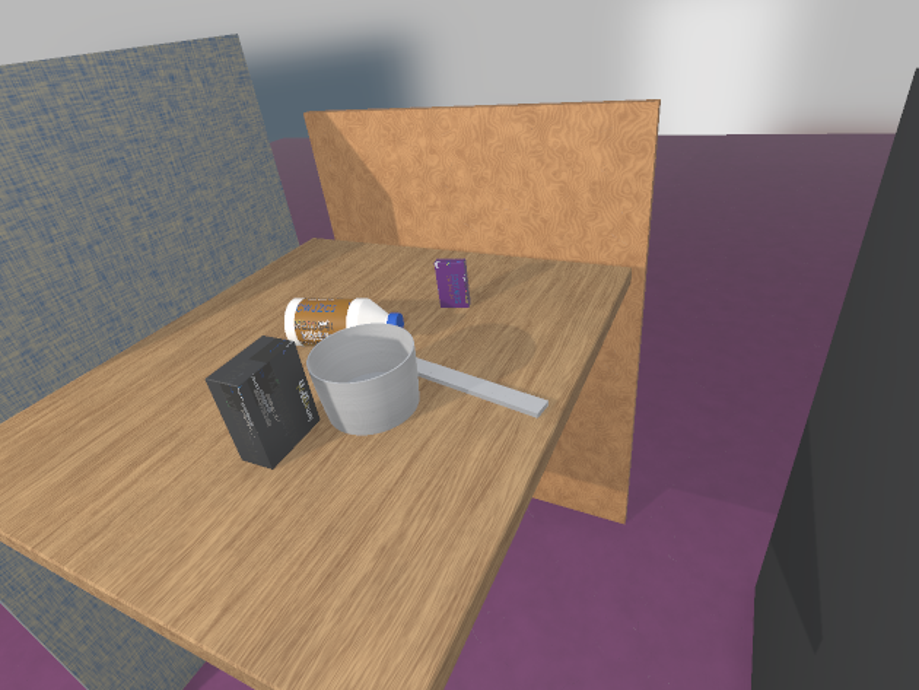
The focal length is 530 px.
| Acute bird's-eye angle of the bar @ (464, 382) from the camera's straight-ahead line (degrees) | 50 |
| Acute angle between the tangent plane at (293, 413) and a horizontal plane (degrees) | 90 |
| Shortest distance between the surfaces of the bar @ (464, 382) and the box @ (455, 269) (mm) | 132 |
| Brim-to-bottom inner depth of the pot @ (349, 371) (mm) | 68 |
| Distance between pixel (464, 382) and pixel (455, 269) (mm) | 206 |
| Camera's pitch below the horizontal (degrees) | 33 |
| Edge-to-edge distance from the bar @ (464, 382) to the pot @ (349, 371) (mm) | 13 |
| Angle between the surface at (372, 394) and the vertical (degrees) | 3 |
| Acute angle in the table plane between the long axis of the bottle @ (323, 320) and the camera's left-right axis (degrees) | 13 |
